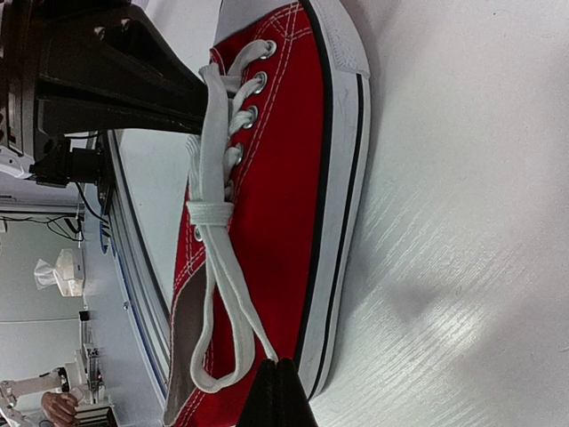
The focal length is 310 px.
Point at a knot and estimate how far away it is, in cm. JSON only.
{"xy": [204, 213], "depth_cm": 10.8}
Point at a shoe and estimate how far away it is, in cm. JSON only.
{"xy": [279, 153], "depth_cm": 11.1}
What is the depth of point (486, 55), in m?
0.088
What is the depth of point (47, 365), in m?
1.276
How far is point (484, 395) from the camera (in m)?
0.084
